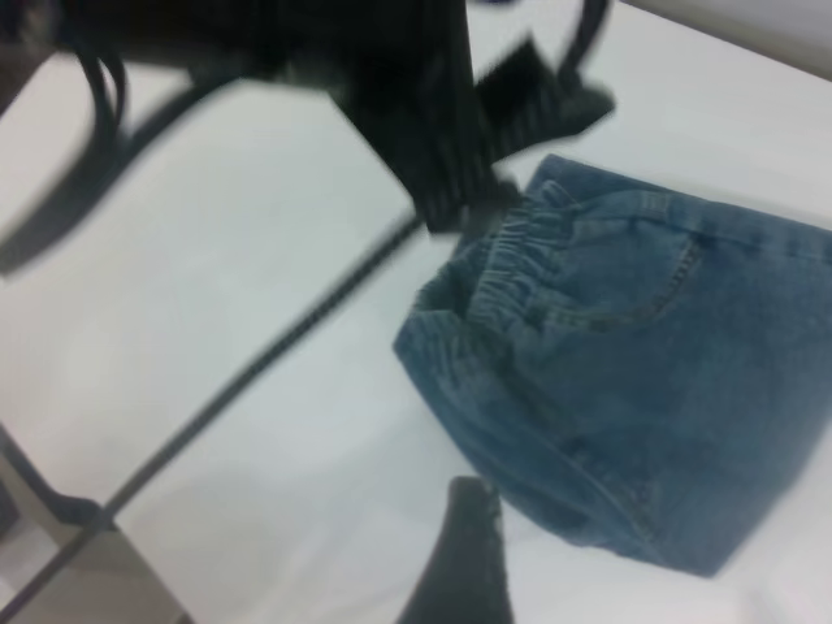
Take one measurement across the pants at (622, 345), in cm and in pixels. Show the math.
Actual size: about 23.7 cm
Endpoints: (569, 540), (665, 188)
Size in the image = sqrt((665 - 569)^2 + (540 - 188)^2) = 365 px
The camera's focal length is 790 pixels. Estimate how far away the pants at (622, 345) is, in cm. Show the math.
Depth = focal length * actual size / size in the image = 790 * 23.7 / 365 = 51.3 cm
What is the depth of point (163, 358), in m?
0.689
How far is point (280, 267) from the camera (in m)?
0.667
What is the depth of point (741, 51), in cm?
56.0
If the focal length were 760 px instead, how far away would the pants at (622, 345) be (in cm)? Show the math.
Depth = focal length * actual size / size in the image = 760 * 23.7 / 365 = 49.3 cm
